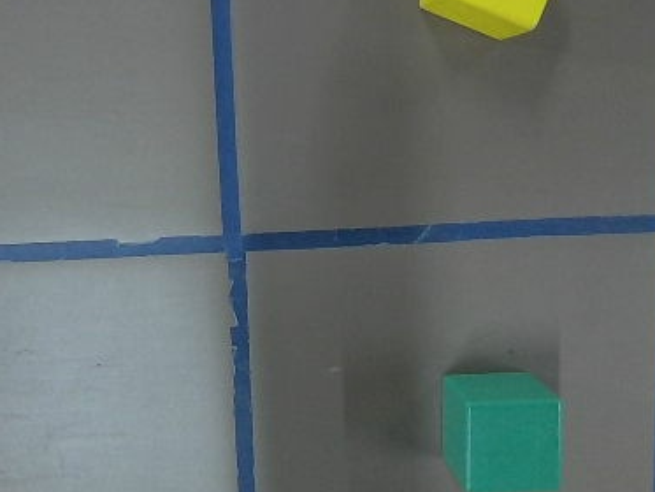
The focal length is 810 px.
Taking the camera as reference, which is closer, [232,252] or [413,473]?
[232,252]

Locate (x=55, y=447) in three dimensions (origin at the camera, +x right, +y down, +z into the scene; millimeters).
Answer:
(-154, 114, 448)

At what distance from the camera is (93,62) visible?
1.383ft

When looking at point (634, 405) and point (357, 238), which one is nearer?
point (357, 238)

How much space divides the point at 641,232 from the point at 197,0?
0.273m

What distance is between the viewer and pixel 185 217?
0.438m

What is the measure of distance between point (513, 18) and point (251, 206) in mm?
161

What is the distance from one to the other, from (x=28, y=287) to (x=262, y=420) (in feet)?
0.492

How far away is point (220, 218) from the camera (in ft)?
1.445

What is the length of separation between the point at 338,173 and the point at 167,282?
0.111 m

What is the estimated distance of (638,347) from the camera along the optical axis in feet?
1.565

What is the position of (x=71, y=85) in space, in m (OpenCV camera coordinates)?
(-0.135, -0.085, 0.422)

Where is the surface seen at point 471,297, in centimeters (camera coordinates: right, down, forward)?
(8.0, 2.9, 46.2)

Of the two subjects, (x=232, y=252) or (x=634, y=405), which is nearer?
(x=232, y=252)

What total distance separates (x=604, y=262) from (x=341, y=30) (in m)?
0.194

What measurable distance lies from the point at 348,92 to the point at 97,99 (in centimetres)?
13.4

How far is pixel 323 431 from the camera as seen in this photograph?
1.521ft

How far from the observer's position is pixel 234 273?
17.54 inches

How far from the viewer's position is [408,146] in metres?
0.447

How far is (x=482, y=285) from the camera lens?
46.2cm

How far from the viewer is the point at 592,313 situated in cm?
47.1
